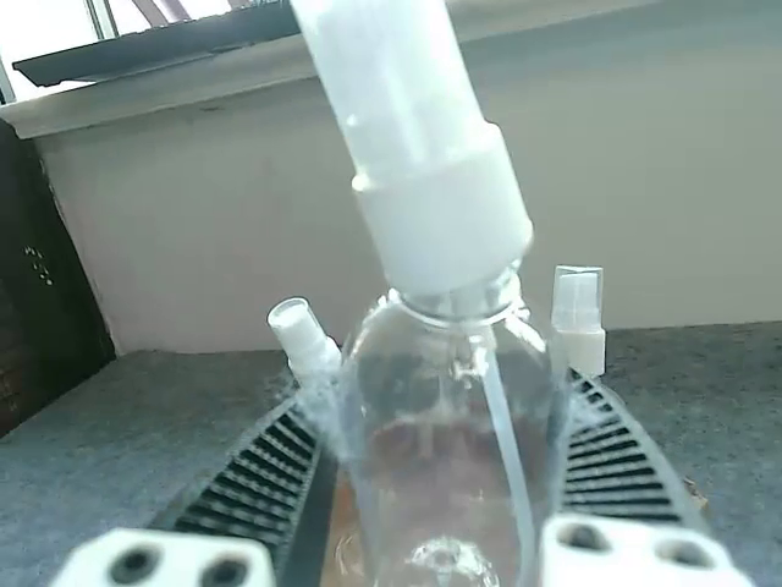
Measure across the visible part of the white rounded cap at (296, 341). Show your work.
Real span ≈ 1.9 cm
Edges: (282, 348), (321, 329)
Span in pixels = sqrt((321 - 282)^2 + (348 - 329)^2) = 43 px
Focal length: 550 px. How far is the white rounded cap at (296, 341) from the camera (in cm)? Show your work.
Distance = focal length * real span / span in pixels = 550 * 1.9 / 43 = 24.3 cm
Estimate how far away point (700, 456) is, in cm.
30.6
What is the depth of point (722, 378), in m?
0.365
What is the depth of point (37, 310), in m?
0.523
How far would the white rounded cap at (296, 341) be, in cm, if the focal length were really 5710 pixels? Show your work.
Distance = focal length * real span / span in pixels = 5710 * 1.9 / 43 = 252.3 cm
